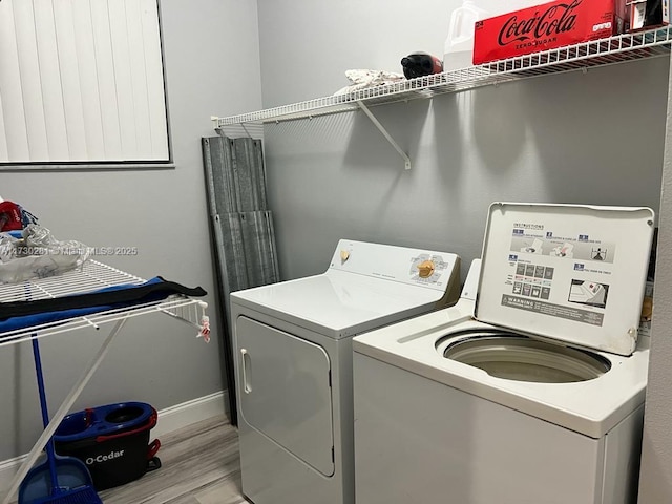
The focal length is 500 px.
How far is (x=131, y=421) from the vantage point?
232 cm

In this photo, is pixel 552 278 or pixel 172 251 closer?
pixel 552 278

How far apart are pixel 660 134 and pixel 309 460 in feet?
5.07

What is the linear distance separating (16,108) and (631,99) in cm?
240

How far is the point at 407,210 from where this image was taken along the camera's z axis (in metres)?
2.23

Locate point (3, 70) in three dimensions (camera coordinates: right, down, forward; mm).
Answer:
(-1433, -781, 2158)

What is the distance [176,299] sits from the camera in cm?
128

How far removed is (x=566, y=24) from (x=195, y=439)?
8.30 feet

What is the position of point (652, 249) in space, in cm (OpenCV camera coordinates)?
(89, -1, 141)

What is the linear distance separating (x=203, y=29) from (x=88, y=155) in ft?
3.03

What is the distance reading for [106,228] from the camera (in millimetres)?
2477

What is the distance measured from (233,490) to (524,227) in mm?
1712

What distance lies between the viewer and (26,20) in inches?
86.4

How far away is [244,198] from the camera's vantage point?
288 cm

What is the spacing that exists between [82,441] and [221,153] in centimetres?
157

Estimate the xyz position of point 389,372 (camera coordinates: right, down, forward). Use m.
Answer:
(0.15, 0.34, 1.42)

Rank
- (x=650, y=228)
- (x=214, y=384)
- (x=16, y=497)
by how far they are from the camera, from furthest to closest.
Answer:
(x=214, y=384) > (x=16, y=497) > (x=650, y=228)

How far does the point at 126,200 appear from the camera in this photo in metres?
2.52

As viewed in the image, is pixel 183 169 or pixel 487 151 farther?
pixel 183 169

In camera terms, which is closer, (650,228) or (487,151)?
(650,228)

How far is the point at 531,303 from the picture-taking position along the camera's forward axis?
1.60 meters

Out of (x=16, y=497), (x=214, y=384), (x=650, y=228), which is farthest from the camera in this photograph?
(x=214, y=384)

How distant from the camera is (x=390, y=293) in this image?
2.02m
